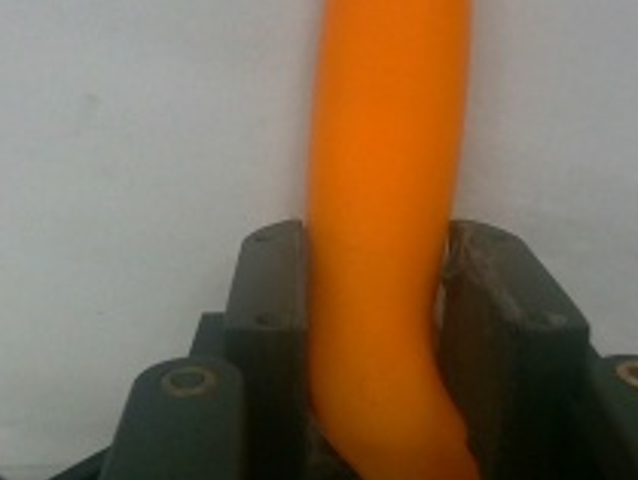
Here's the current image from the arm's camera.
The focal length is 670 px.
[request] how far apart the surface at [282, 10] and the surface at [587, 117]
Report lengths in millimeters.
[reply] 59 mm.
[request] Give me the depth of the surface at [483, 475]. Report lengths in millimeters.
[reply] 79 mm.
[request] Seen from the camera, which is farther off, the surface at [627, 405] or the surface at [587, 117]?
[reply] The surface at [587, 117].
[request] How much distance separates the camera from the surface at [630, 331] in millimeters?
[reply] 108 mm.
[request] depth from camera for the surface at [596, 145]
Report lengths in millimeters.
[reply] 117 mm.
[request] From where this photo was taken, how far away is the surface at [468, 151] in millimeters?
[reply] 117 mm.
